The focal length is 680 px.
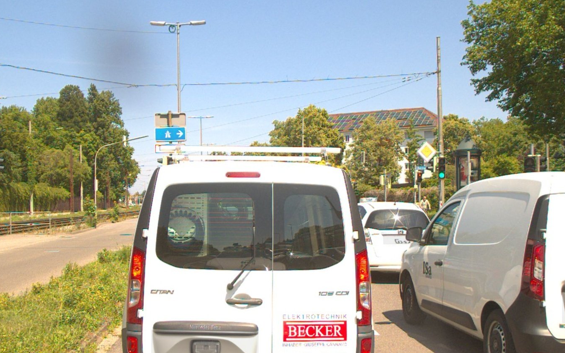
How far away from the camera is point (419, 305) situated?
857 cm

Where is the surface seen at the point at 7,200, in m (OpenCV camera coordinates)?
(-28.03, 2.28, 67.57)

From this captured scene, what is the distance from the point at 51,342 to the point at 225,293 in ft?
8.61

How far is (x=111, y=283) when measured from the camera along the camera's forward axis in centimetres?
1014

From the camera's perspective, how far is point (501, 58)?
139 feet

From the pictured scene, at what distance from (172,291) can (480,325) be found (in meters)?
3.44

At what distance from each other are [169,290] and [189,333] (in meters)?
0.30

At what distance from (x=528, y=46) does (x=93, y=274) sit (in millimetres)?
32536

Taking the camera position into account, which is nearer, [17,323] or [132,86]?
[17,323]

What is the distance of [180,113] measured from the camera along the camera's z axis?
93.3 feet

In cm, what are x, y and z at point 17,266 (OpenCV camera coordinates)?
(-653, 210, 1629)

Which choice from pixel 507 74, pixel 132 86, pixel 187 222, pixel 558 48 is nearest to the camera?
pixel 187 222

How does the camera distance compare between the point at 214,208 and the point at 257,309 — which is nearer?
the point at 257,309

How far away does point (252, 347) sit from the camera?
4.33 meters

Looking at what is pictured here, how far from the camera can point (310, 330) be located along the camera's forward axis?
14.4 feet

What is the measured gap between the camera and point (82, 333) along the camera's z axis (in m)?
6.60

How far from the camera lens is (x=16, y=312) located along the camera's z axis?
7577mm

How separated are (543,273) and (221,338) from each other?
9.34 ft

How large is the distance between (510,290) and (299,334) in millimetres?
2428

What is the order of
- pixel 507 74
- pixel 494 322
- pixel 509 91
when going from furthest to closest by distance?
pixel 509 91 → pixel 507 74 → pixel 494 322

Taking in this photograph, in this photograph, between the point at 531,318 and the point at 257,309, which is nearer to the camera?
the point at 257,309

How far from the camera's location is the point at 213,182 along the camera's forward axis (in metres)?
4.46

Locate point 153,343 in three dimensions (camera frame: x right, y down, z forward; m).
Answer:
(-0.83, 1.03, 4.31)
